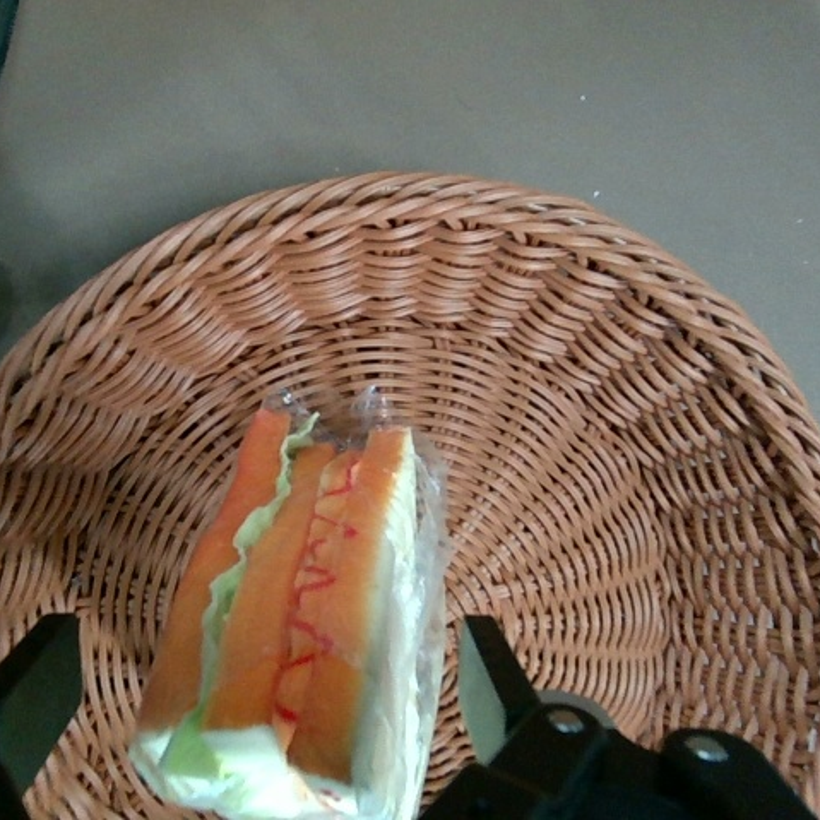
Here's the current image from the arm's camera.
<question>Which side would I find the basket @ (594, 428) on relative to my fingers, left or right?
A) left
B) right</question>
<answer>B</answer>
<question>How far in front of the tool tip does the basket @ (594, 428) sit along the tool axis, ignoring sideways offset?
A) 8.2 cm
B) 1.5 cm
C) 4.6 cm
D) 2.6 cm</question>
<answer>A</answer>
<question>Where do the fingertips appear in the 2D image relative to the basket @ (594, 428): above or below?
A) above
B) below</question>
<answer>B</answer>
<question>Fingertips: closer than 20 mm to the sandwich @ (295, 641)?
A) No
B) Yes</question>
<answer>A</answer>
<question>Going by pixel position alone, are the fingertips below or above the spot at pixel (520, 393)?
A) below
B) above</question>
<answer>A</answer>
